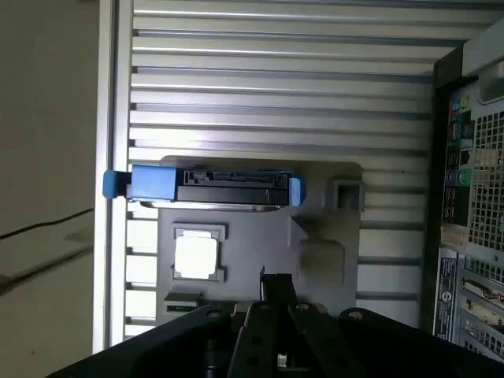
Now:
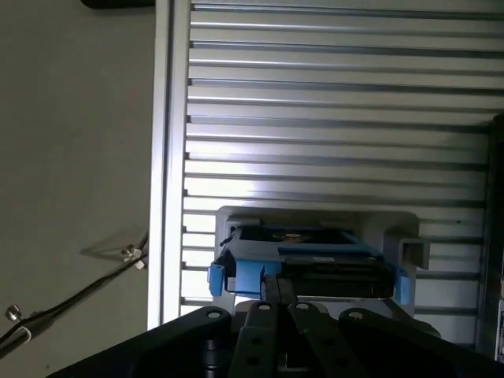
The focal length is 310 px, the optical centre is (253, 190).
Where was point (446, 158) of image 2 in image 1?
[389, 108]
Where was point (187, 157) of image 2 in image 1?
[133, 108]
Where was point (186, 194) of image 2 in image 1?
[131, 145]
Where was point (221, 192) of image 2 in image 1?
[167, 143]
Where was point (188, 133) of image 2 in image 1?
[133, 84]
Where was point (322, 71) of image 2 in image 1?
[266, 21]
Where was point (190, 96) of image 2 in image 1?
[135, 47]
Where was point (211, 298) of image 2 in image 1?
[157, 248]
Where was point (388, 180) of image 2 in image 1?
[332, 130]
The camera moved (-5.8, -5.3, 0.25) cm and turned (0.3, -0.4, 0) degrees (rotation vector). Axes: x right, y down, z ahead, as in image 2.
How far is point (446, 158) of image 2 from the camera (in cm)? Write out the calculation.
Same point in image 1: (389, 108)
Lens distortion: small
Without the rotation = (389, 108) rotated by (-0.3, 0.4, 0) degrees = (391, 109)
Shift in x = 391 − 446 = -55 px
Pixels from centre = 391 − 253 = 138 px
Depth = (focal length × move right − pixels from centre × move ahead) / shift = (310 × (-5.8) − 138 × 0.25) / (-55) = (-1798 − 34.5) / (-55) = -1832.5 / (-55) = 33.3 cm
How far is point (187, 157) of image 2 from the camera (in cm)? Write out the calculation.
Same point in image 1: (133, 108)
Lens distortion: small
Without the rotation = (133, 108) rotated by (-0.3, 0.4, 0) degrees = (136, 110)
Shift in x = 136 − 187 = -51 px
Pixels from centre = 136 − 253 = -117 px
Depth = (focal length × move right − pixels from centre × move ahead) / shift = (310 × (-5.8) − (-117) × 0.25) / (-51) = (-1798 − (-29.25)) / (-51) = -1768.75 / (-51) = 34.7 cm
